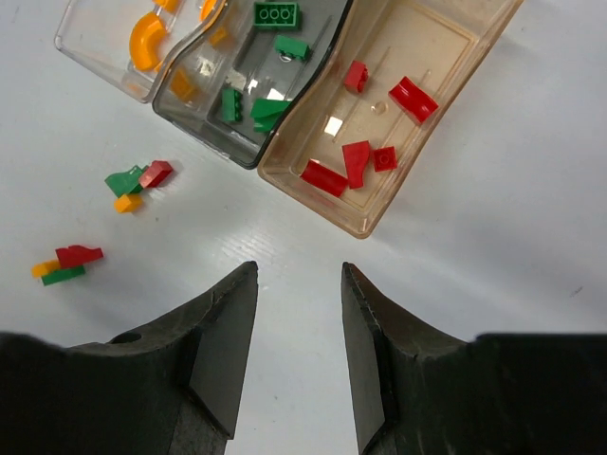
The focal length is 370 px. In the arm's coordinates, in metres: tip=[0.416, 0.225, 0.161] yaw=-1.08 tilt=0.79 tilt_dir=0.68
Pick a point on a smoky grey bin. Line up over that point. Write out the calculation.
Smoky grey bin: at (204, 109)
Going straight down, the gripper lands at: (340, 230)
Offset right in the image ≈ -0.108 m
Offset up in the image ≈ 0.094 m
Image right, in the arm's axes = (cos(yaw), sin(yaw)) = (cos(-1.08), sin(-1.08)) = (0.471, -0.882)
Image up, in the arm's axes = (-sin(yaw), cos(yaw)) = (0.882, 0.471)
Move = offset right × image right + offset up × image up = -0.108 × (0.471, -0.882) + 0.094 × (0.882, 0.471) = (0.032, 0.140) m
Goal = tip + move = (0.416, 0.225) + (0.032, 0.140) = (0.448, 0.365) m
Distance to move = √(0.032² + 0.140²) = 0.144 m
Lined up already (within 0.02 m)? 0.144 ≥ 0.02, so no
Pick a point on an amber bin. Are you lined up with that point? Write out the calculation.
Amber bin: at (455, 67)
Going straight down, the gripper lands at: (340, 230)
Offset right in the image ≈ 0.081 m
Offset up in the image ≈ 0.118 m
Image right, in the arm's axes = (cos(yaw), sin(yaw)) = (cos(-1.08), sin(-1.08)) = (0.471, -0.882)
Image up, in the arm's axes = (-sin(yaw), cos(yaw)) = (0.882, 0.471)
Move = offset right × image right + offset up × image up = 0.081 × (0.471, -0.882) + 0.118 × (0.882, 0.471) = (0.142, -0.016) m
Goal = tip + move = (0.416, 0.225) + (0.142, -0.016) = (0.558, 0.209) m
Distance to move = √(0.142² + (-0.016)²) = 0.143 m
Lined up (within 0.02 m)? 0.143 ≥ 0.02, so no
